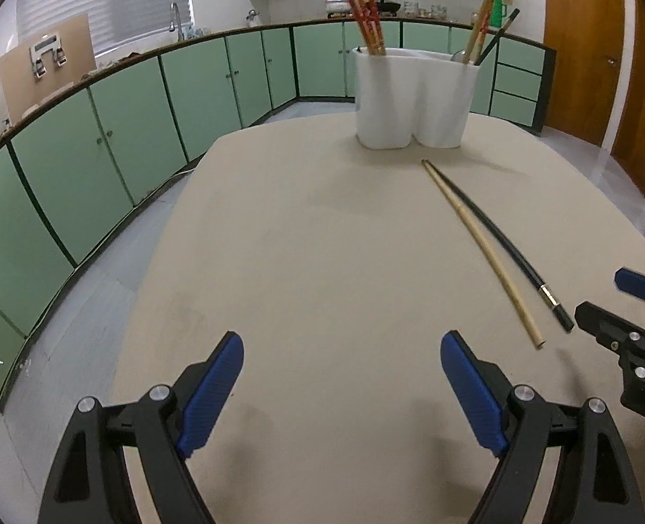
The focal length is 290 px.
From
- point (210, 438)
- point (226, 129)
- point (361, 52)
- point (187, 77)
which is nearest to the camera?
point (210, 438)

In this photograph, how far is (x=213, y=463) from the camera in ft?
0.380

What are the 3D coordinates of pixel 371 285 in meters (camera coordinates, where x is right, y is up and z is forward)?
(0.033, -0.016, 0.189)

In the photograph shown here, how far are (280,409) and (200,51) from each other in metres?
1.806

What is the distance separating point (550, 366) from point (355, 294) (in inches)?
5.47

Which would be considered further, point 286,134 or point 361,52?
point 286,134

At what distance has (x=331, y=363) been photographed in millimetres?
154

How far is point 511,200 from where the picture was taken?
24.1 centimetres

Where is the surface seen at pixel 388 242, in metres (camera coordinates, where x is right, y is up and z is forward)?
(0.051, 0.015, 0.215)

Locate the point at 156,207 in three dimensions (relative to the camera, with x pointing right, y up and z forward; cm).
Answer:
(-87.3, 28.3, 129.9)

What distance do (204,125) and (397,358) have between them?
1764 mm

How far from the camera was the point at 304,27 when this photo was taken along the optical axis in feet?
5.929

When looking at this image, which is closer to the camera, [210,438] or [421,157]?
[210,438]

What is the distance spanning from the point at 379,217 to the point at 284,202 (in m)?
0.090

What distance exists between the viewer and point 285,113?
2.131 metres

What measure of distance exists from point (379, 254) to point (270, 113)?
2253 mm

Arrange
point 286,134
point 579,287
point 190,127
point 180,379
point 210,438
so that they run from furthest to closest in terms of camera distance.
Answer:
point 190,127 > point 286,134 > point 579,287 > point 210,438 > point 180,379

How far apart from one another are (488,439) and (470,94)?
358 millimetres

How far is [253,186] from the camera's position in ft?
0.971

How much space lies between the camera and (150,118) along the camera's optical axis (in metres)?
1.129

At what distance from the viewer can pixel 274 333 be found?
0.171 metres

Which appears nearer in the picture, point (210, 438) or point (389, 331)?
point (210, 438)

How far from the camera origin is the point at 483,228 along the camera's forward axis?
21.7 cm
